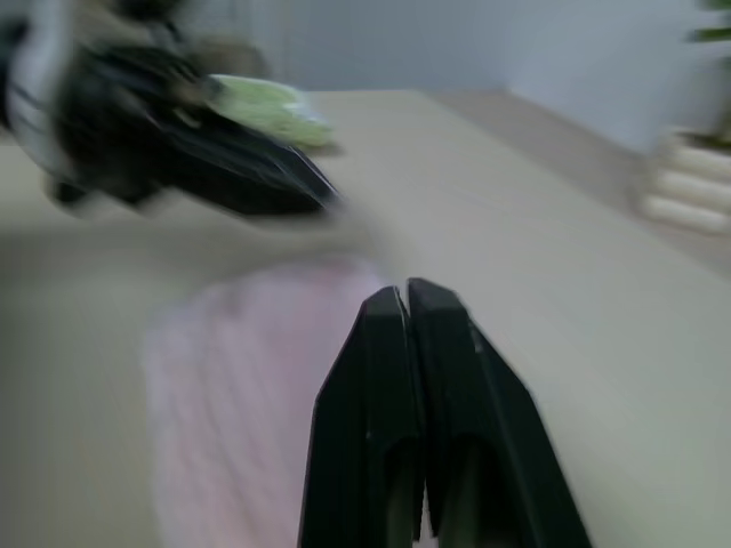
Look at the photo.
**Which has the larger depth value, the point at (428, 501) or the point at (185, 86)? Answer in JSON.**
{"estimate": "point at (185, 86)"}

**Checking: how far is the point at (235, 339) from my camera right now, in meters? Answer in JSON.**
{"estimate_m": 0.248}

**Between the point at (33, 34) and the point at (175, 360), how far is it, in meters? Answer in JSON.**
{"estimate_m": 0.153}

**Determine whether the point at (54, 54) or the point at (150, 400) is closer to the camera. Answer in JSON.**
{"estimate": "point at (54, 54)"}

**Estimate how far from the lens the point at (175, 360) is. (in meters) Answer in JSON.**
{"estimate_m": 0.234}

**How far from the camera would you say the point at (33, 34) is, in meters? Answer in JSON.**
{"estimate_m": 0.167}

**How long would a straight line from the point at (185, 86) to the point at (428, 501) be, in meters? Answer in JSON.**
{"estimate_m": 0.169}

